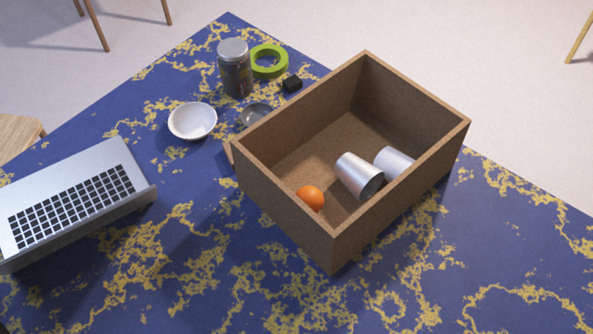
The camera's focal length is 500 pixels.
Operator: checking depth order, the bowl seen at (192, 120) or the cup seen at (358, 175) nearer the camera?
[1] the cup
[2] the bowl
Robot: 1
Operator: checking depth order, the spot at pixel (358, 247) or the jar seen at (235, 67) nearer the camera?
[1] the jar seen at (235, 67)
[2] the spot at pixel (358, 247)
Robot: 2
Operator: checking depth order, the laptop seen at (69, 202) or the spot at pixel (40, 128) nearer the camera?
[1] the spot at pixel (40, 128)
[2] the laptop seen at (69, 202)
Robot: 2
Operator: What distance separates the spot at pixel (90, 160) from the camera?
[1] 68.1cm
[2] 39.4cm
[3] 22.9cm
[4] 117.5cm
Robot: 4
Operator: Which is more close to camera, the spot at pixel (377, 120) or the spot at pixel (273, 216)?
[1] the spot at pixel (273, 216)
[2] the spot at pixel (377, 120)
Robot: 1
